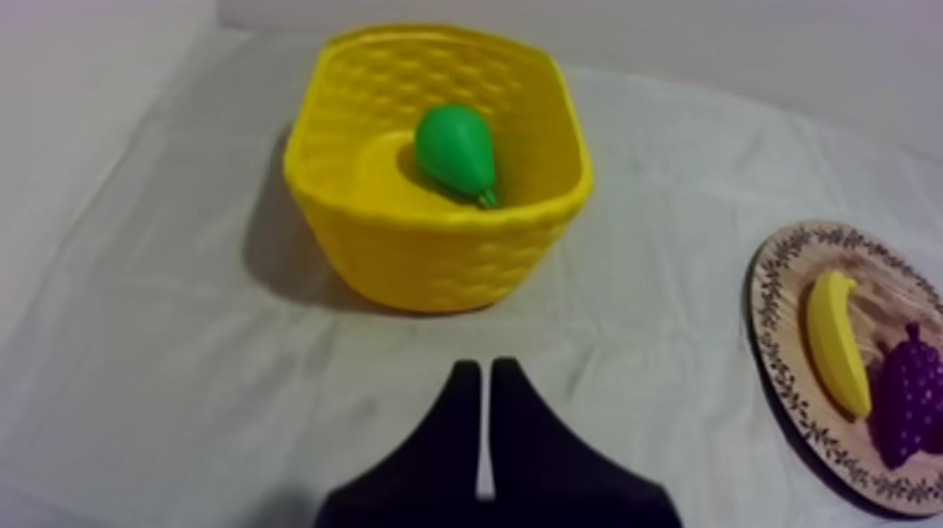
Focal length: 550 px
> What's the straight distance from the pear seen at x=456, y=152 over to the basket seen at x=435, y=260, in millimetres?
Around 148 millimetres, point to point.
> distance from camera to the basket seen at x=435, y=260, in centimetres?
Roughly 31.7 centimetres.
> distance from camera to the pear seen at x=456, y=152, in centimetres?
The camera is 43.4 centimetres from the pear seen at x=456, y=152.
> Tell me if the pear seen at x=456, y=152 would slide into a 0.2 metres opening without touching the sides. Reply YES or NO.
YES.
